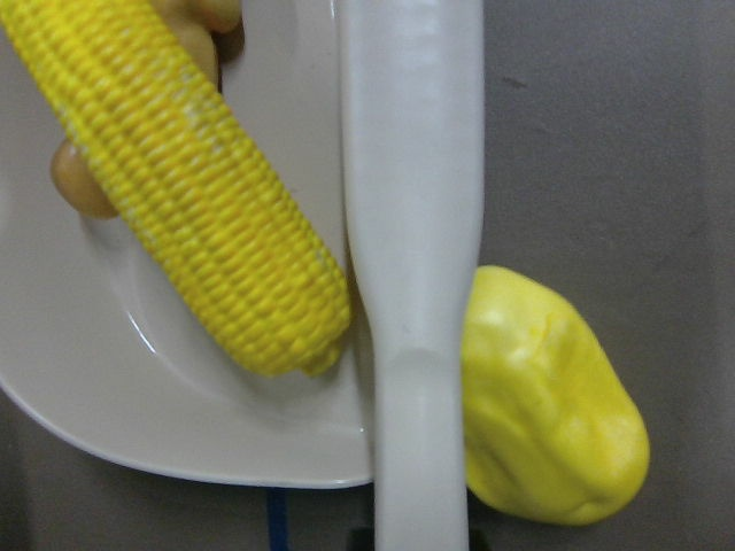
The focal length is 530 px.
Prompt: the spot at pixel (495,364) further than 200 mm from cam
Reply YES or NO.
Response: NO.

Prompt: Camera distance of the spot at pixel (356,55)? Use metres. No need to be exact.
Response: 0.13 m.

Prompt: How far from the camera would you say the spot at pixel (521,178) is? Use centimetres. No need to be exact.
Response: 20 cm.

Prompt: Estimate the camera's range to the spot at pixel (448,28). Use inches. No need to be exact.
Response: 5 in.

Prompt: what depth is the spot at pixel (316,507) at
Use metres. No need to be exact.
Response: 0.23 m.

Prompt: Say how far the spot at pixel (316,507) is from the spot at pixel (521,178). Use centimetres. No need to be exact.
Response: 16 cm.

